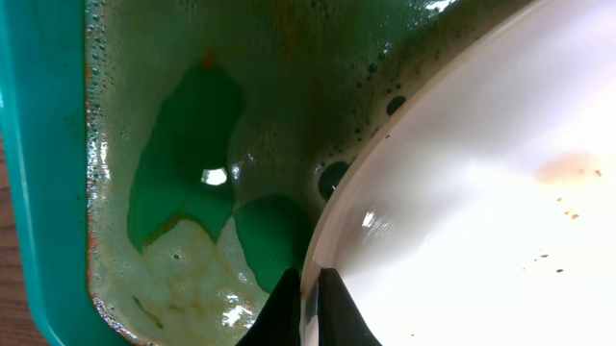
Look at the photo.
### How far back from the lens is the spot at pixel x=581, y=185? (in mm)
83 mm

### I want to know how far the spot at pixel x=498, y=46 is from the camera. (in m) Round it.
0.07 m

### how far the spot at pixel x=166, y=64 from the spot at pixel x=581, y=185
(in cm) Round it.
11 cm

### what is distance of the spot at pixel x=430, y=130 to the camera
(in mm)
78 mm

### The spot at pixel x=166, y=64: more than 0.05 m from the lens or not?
yes

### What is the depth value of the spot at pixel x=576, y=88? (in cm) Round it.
7 cm

